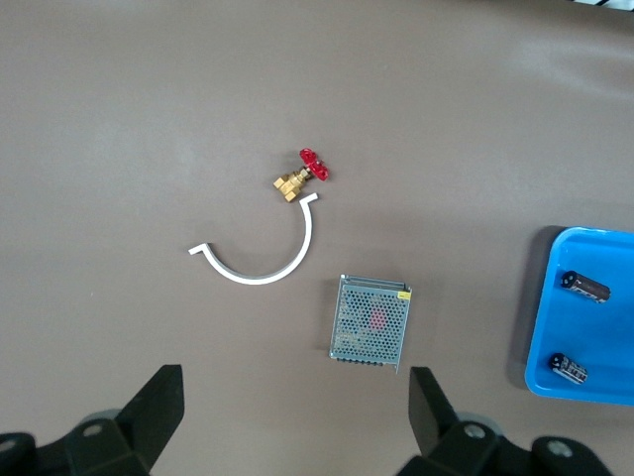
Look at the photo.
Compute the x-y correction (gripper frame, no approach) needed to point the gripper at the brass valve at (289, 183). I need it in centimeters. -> Move the gripper 3.3 cm left and 11.0 cm up.
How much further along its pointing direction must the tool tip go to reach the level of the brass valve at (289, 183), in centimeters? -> Around 38.1 cm to go.
